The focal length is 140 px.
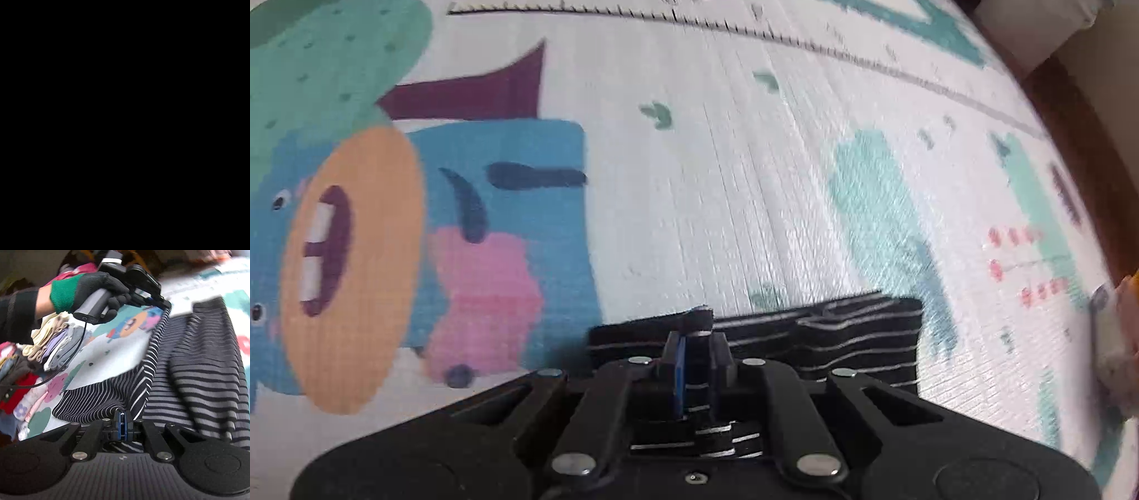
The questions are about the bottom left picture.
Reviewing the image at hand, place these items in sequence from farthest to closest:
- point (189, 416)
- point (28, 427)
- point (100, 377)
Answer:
point (28, 427), point (100, 377), point (189, 416)

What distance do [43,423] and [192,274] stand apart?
3.297 ft

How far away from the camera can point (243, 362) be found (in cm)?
16.2

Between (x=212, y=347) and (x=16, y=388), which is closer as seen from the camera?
(x=212, y=347)

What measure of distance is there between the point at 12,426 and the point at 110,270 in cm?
74.9

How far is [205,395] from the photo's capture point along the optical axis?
0.499ft

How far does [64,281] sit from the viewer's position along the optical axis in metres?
0.19

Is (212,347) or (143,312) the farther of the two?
(143,312)

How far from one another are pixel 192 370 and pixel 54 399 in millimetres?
446

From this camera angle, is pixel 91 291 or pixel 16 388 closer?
pixel 91 291

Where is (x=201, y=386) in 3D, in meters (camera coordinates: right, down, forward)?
(0.096, 0.013, 0.161)

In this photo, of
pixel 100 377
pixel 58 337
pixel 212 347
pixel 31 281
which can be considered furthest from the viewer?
pixel 31 281

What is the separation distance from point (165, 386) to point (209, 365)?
0.07m

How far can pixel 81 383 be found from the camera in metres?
0.41

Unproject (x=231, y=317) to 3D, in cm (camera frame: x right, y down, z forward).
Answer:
(23.5, -12.9, 23.5)

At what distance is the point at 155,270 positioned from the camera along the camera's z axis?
1.03 metres

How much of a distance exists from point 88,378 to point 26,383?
28.6 cm

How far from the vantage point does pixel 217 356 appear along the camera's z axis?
0.575ft

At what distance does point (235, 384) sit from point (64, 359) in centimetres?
61.1

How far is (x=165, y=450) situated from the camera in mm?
60

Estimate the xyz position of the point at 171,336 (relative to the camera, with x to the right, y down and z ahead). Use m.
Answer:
(0.099, -0.084, 0.291)

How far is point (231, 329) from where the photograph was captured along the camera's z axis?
187 millimetres

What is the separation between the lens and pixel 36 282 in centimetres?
219.0
